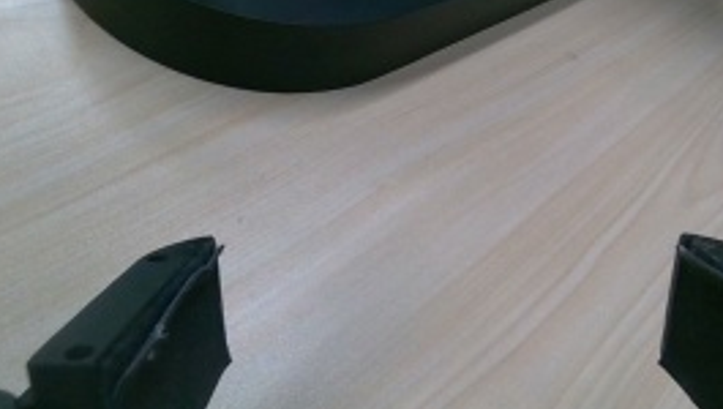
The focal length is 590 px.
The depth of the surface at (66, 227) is 15.9 cm.
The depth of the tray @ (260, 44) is 18.8 cm.
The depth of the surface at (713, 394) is 8.2 cm.
